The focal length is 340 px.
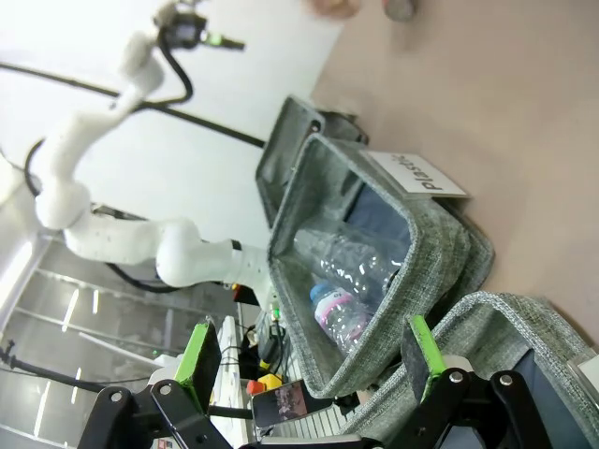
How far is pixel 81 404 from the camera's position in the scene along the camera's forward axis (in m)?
2.420

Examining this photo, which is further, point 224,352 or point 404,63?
point 224,352

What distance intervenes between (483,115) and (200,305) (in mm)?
3957

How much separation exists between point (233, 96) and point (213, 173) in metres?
0.369

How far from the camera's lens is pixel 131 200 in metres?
1.520

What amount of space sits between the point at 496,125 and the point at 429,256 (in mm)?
175

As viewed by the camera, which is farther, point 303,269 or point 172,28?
point 172,28

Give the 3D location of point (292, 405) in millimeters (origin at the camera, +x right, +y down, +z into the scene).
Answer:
(-15, 330, 588)

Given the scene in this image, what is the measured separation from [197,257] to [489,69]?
0.707m

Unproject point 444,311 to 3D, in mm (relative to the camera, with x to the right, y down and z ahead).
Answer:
(133, 75, 293)

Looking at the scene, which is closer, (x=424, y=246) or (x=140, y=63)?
(x=424, y=246)

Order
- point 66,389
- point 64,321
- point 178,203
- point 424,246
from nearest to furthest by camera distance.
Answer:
point 424,246 → point 178,203 → point 66,389 → point 64,321

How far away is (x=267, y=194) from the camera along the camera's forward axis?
0.748 metres

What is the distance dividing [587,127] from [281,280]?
0.429 m

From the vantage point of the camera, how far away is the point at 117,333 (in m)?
3.062

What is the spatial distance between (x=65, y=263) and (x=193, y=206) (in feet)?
8.433

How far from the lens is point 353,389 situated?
0.320 meters

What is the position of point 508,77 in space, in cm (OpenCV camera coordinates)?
(22.4, -16.5, 29.3)

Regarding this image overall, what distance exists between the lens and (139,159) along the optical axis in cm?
132.2

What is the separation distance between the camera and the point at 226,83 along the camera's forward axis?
1.085 meters

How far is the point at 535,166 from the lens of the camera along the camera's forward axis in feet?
0.831

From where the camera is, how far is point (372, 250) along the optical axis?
36.0cm

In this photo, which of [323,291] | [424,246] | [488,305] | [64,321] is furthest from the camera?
[64,321]
